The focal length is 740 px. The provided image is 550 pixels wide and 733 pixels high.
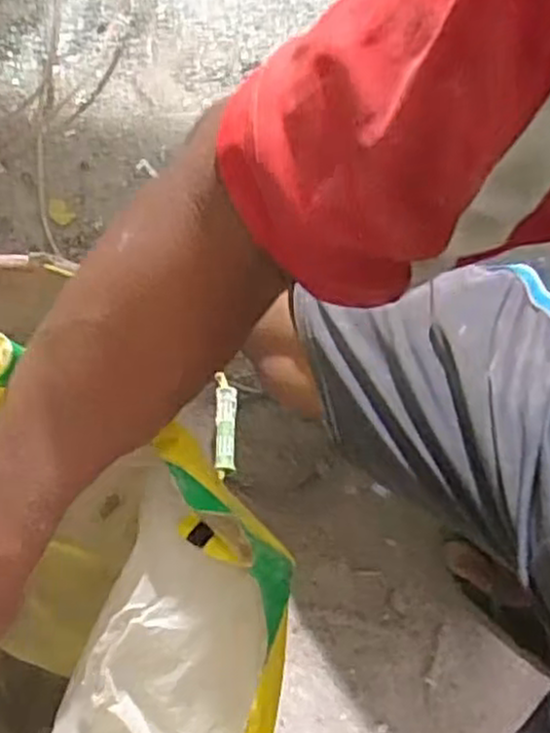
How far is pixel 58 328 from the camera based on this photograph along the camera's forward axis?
1.032 ft

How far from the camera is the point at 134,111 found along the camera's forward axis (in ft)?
3.36

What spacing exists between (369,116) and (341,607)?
57.1cm

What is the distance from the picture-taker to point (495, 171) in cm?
24.1

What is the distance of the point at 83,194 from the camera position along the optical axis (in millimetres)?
932

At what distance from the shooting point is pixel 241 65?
1073 mm

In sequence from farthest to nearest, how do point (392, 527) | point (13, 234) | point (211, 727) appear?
point (13, 234), point (392, 527), point (211, 727)

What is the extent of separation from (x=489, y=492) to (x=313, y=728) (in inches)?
11.34

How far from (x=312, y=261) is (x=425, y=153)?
59mm

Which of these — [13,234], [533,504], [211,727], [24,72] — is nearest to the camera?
[211,727]

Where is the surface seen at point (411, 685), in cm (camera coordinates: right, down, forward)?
(12.1, 30.0, 70.9)

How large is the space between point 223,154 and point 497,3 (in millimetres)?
104

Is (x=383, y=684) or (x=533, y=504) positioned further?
(x=383, y=684)

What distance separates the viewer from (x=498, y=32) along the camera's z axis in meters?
0.22

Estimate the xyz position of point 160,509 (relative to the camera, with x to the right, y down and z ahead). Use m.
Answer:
(-0.058, 0.071, 0.357)

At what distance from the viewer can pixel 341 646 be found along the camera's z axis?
2.335ft

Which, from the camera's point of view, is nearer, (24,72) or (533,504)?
(533,504)

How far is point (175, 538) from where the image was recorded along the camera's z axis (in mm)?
348

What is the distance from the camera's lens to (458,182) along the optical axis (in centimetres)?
24.7

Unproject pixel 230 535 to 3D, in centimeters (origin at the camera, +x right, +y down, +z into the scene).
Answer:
(-2.4, 8.2, 35.2)

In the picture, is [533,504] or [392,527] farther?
[392,527]

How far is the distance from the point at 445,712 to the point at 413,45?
629mm

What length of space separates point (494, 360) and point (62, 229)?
0.56 metres
